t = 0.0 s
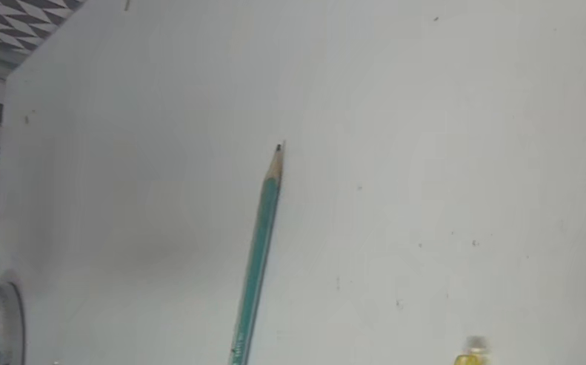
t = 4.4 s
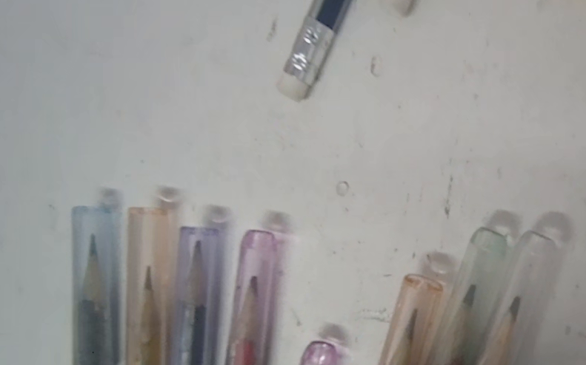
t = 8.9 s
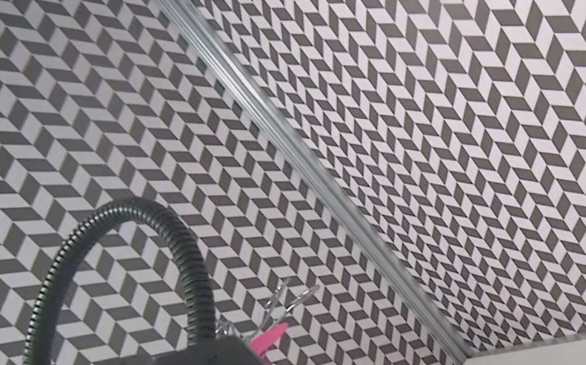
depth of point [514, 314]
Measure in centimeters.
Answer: 70.2
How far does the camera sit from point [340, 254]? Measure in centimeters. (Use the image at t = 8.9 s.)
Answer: 84.3
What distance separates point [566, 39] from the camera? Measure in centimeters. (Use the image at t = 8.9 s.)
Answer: 46.2
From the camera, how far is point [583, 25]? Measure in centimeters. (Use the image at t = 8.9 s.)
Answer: 44.4
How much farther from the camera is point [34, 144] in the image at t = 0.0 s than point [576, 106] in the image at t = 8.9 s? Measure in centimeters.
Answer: 13.7
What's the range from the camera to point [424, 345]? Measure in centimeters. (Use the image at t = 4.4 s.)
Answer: 11.3
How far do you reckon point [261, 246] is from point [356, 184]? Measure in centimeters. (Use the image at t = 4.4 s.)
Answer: 3.2
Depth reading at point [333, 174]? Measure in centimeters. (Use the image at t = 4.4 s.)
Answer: 13.5
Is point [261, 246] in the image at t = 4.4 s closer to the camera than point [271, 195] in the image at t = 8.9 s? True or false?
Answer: true
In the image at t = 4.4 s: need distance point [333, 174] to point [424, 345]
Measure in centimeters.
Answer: 4.8
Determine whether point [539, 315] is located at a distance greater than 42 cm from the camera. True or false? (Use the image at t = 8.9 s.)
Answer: true
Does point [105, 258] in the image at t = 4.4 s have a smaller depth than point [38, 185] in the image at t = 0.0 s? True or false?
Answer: true
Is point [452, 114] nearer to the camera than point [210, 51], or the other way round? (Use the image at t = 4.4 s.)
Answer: point [452, 114]
